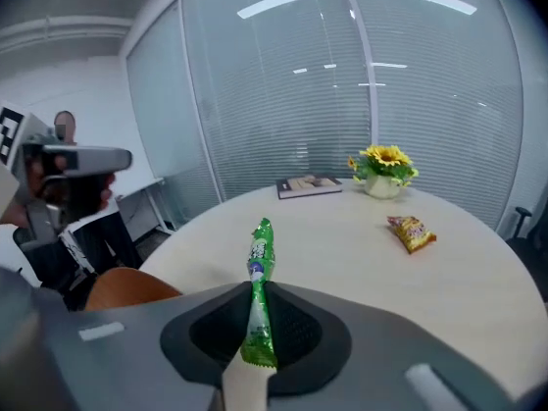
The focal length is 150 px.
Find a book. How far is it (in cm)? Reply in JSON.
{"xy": [308, 186], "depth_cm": 52.5}
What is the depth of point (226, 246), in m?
0.346
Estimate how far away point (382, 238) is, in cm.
27.0
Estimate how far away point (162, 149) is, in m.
1.280
